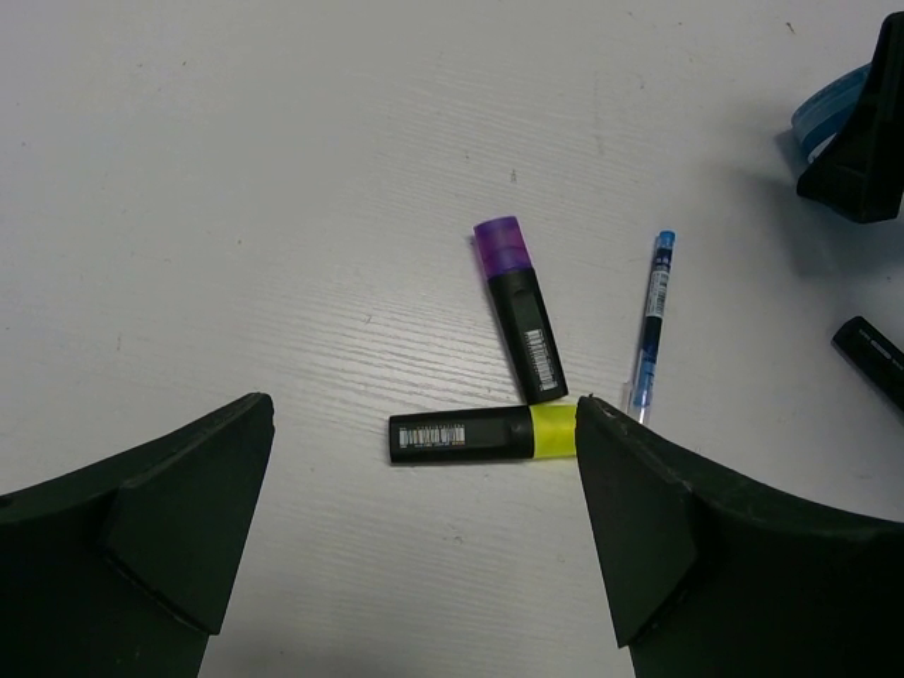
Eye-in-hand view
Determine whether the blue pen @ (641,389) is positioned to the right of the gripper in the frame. Yes.
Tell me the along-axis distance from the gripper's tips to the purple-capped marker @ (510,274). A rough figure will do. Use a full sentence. The approach depth from the fingertips to the purple-capped marker @ (510,274) is about 14 centimetres.
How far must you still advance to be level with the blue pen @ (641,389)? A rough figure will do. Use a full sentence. To be level with the blue pen @ (641,389), the gripper must still advance 9 centimetres.
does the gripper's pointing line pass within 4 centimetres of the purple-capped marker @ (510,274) No.
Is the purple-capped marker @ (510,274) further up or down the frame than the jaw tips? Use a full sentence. The purple-capped marker @ (510,274) is further up in the frame.
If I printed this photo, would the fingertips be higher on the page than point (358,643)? Yes.
